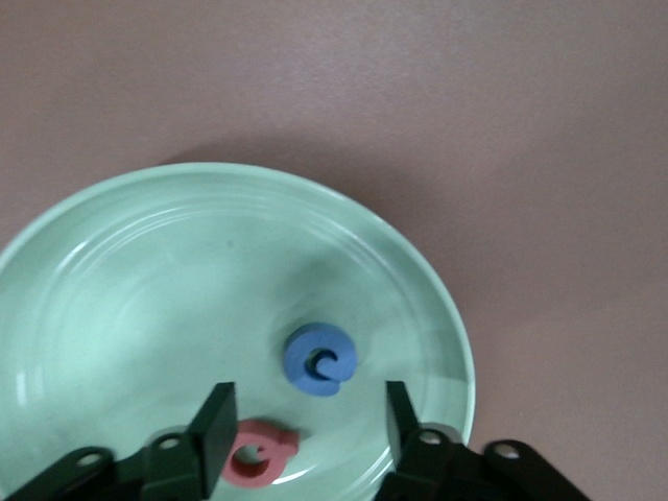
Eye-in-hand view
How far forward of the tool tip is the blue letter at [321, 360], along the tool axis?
approximately 1 cm
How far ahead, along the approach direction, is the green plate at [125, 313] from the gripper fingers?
approximately 1 cm
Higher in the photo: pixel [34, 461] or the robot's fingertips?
the robot's fingertips
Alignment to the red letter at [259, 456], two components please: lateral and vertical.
left: 2 cm, down: 4 cm
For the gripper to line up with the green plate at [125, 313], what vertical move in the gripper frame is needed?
up: 3 cm
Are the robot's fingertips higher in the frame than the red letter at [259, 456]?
yes
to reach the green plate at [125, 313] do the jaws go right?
no
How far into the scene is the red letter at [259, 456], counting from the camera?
approximately 18 cm
